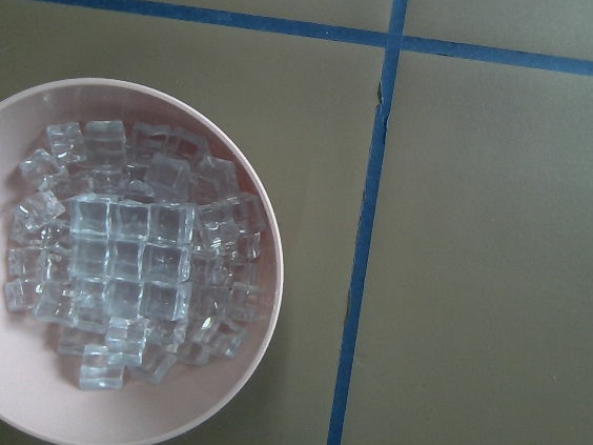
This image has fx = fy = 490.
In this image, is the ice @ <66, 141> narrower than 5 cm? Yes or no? Yes.
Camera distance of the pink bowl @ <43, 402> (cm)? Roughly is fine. 29
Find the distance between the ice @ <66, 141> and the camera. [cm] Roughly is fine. 30
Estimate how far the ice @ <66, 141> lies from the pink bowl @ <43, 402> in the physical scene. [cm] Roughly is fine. 16
